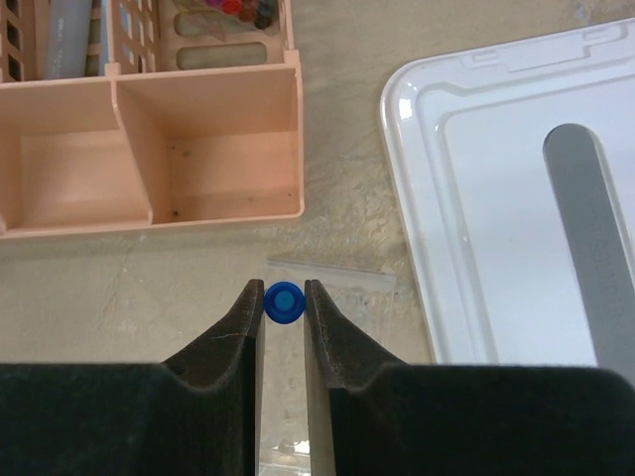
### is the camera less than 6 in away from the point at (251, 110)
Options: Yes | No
No

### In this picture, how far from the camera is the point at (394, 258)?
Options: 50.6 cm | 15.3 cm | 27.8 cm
27.8 cm

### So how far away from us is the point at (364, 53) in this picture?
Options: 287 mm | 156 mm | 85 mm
287 mm

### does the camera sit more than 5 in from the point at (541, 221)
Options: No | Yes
Yes

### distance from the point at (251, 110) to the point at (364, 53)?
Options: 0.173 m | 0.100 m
0.100 m

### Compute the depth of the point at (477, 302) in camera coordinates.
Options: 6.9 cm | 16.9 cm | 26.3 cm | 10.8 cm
26.3 cm

